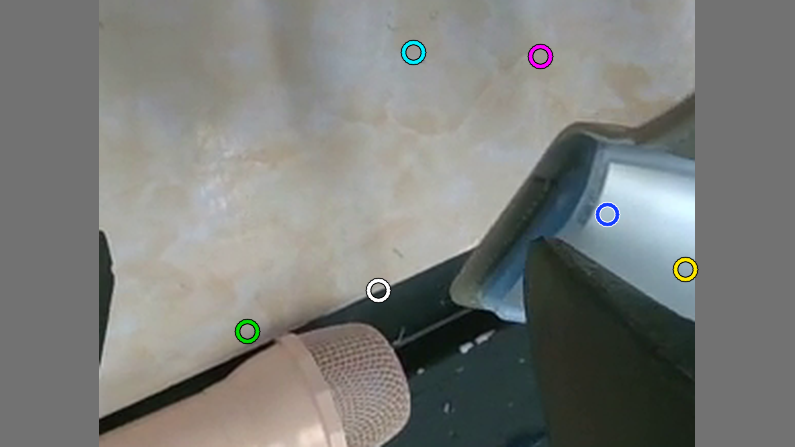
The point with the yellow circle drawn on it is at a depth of 16 cm.
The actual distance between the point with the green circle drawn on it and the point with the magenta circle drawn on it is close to 15 cm.
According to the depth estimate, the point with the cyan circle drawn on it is 30 cm from the camera.
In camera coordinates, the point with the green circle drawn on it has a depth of 30 cm.
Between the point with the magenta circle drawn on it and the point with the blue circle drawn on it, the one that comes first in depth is the point with the blue circle drawn on it.
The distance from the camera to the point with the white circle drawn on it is 32 cm.
